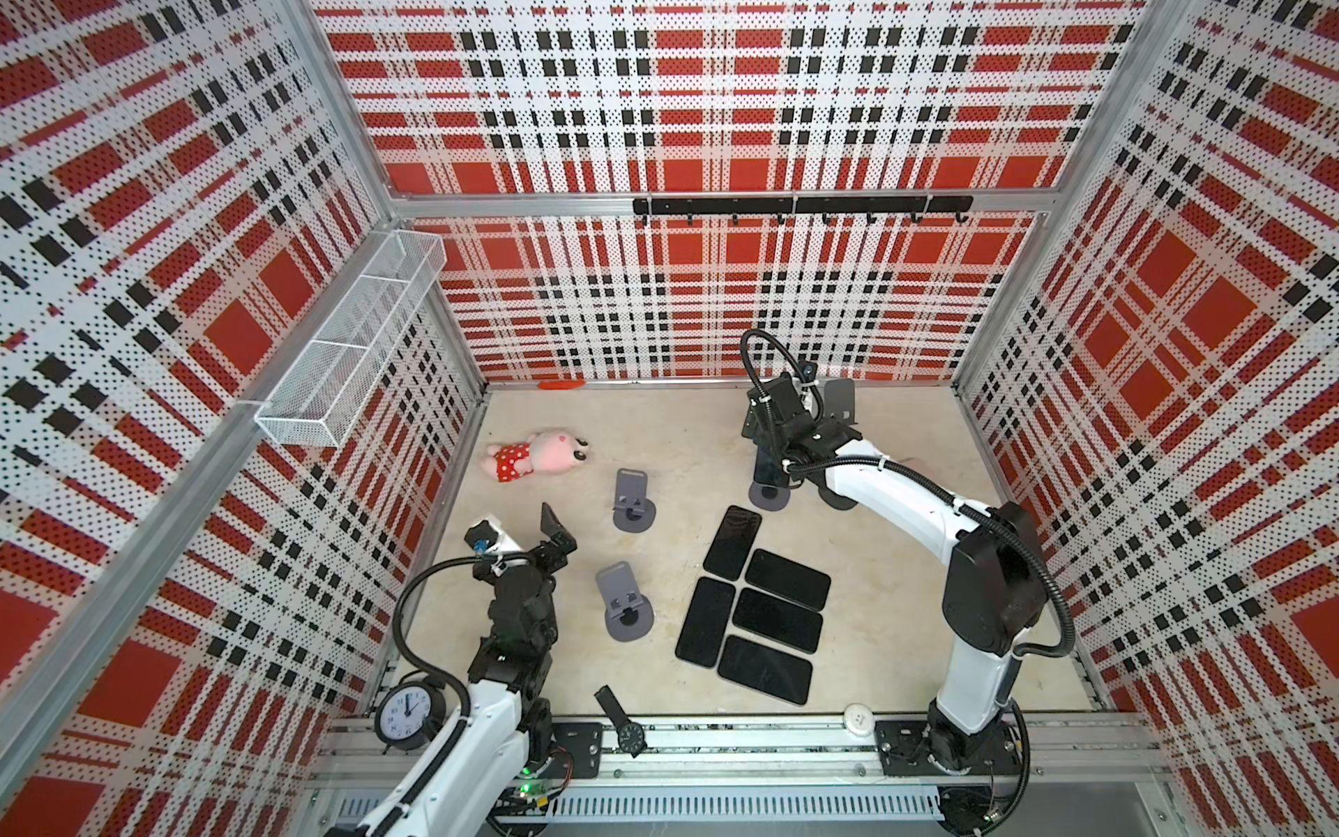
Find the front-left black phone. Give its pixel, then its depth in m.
(709, 606), 0.884 m
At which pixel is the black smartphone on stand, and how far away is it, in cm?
(783, 674), 81.9 cm
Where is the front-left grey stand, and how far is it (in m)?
(629, 612), 0.823 m
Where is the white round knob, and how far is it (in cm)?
(859, 720), 76.6 cm
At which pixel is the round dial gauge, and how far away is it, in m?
(409, 713), 0.757 m
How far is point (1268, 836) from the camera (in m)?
0.608
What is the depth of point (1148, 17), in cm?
71.8
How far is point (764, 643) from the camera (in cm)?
84.5
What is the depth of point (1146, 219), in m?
0.759
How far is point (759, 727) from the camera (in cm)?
78.2
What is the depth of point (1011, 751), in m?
0.741
